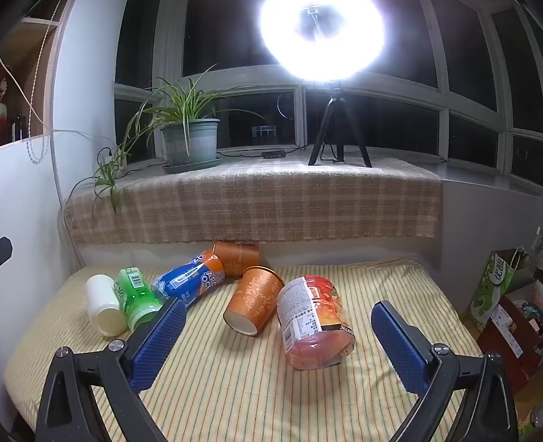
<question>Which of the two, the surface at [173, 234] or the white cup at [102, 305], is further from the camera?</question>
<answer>the surface at [173, 234]</answer>
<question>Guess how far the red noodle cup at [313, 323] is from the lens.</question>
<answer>around 8.1 inches</answer>
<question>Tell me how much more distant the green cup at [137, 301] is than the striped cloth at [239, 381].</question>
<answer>around 1.7 inches</answer>
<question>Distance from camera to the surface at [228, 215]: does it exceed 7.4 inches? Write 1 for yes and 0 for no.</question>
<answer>1</answer>
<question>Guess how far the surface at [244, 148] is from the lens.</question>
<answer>around 44.1 inches</answer>
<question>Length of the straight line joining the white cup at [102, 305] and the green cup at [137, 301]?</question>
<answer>around 2.7 inches</answer>
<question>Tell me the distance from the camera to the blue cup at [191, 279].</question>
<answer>around 13.1 inches</answer>
